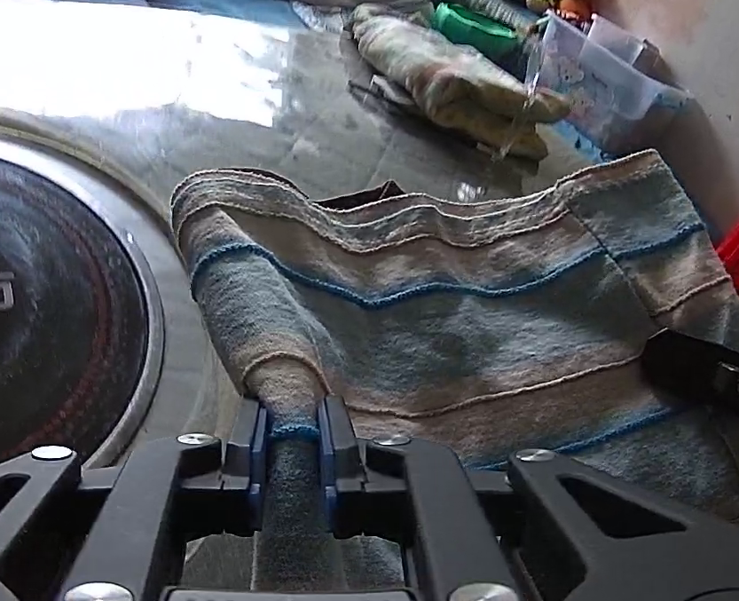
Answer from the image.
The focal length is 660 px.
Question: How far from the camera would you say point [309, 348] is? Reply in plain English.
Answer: It's roughly 6.6 inches from the lens.

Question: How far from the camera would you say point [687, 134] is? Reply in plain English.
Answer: It's roughly 70.1 inches from the lens.

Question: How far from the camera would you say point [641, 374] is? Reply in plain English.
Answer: It's roughly 8.6 inches from the lens.

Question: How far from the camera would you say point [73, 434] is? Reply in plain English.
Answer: It's roughly 8.7 inches from the lens.

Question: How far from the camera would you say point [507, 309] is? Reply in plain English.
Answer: It's roughly 9.2 inches from the lens.

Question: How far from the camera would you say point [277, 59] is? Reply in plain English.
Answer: It's roughly 21.0 inches from the lens.

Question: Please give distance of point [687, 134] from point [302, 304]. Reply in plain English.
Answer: Looks like 76.0 inches.

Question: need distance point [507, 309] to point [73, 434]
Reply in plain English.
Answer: Estimated: 6.4 inches.

